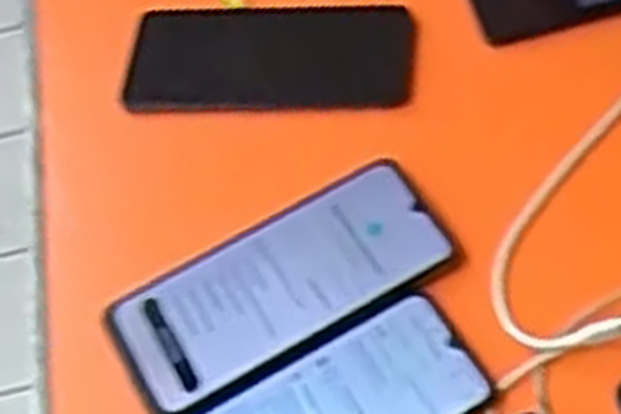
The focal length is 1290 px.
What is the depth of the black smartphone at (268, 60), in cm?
76.6
